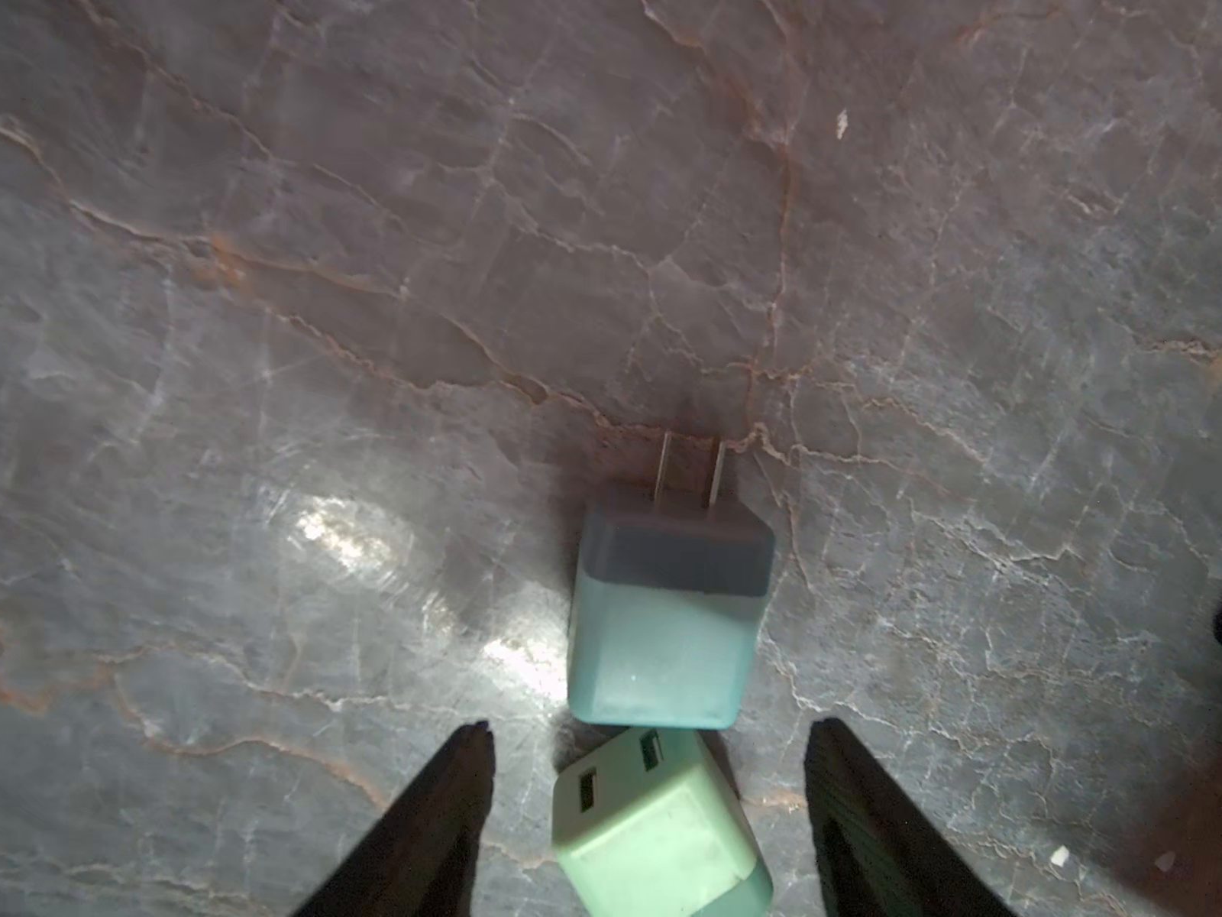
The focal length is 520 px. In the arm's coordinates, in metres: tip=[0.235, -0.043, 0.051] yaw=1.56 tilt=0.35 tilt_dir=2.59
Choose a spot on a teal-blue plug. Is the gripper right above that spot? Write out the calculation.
Teal-blue plug: pixel (664, 620)
Going straight down, the gripper lands at: (635, 688)
Error right in the picture ≈ 0.006 m
Error up in the picture ≈ 0.015 m
Picture right, in the arm's axes = (cos(yaw), sin(yaw)) = (cos(1.56), sin(1.56)) = (0.011, 1.000)
Picture up, in the arm's axes = (-sin(yaw), cos(yaw)) = (-1.000, 0.011)
Move = error right × picture right + error up × picture up = 0.006 × (0.011, 1.000) + 0.015 × (-1.000, 0.011) = (-0.015, 0.006) m
New position = tip + move = (0.235, -0.043) + (-0.015, 0.006) = (0.220, -0.037) m
Distance to move = √((-0.015)² + 0.006²) = 0.016 m
Lined up (within 0.02 m)? 0.016 < 0.02, so yes
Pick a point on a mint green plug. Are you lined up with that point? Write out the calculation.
Mint green plug: pixel (661, 827)
Going straight down, the gripper lands at: (635, 688)
Error right in the picture ≈ 0.005 m
Error up in the picture ≈ -0.034 m
Picture right, in the arm's axes = (cos(yaw), sin(yaw)) = (cos(1.56), sin(1.56)) = (0.011, 1.000)
Picture up, in the arm's axes = (-sin(yaw), cos(yaw)) = (-1.000, 0.011)
Move = error right × picture right + error up × picture up = 0.005 × (0.011, 1.000) + (-0.034) × (-1.000, 0.011) = (0.034, 0.005) m
New position = tip + move = (0.235, -0.043) + (0.034, 0.005) = (0.269, -0.038) m
Distance to move = √(0.034² + 0.005²) = 0.034 m
Lined up (within 0.02 m)? 0.034 ≥ 0.02, so no
